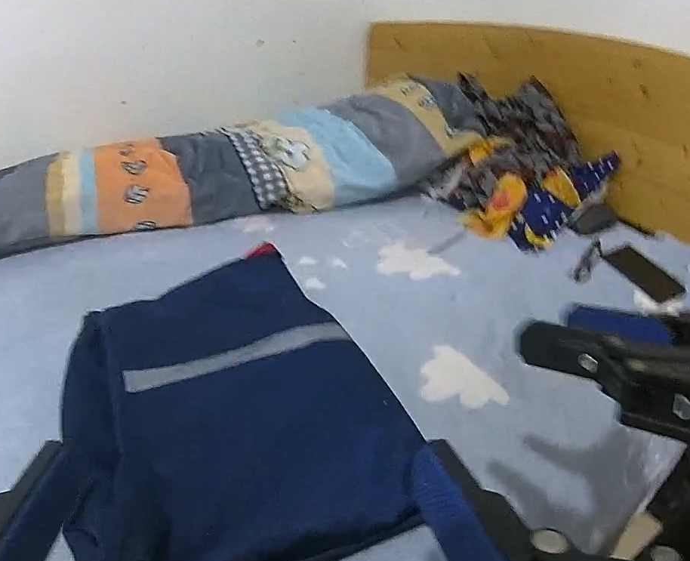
What's the distance to the surface at (23, 306) from the camera position (inches)? Roughly is fine.

20 inches.

What is the distance between the camera and the surface at (584, 443) (inches)? Roughly is fine.

14 inches.

Give an estimate of the distance between the surface at (442, 37) and the surface at (584, 443). Use inches. Roughly is fine.

45 inches.

Estimate the distance from the camera to the surface at (103, 476). Use inches. Roughly is fine.

10 inches.

What is the distance between the camera and the surface at (242, 79) (inches)? Roughly is fine.

50 inches.

What's the camera depth reading for the surface at (629, 322) (inches)? Roughly is fine.

7 inches.

Give the depth of the surface at (591, 429) relative to the camera. Use inches. Roughly is fine.

15 inches.

What depth would a depth sensor at the camera report for the surface at (442, 37) (inches)? Roughly is fine.

46 inches.

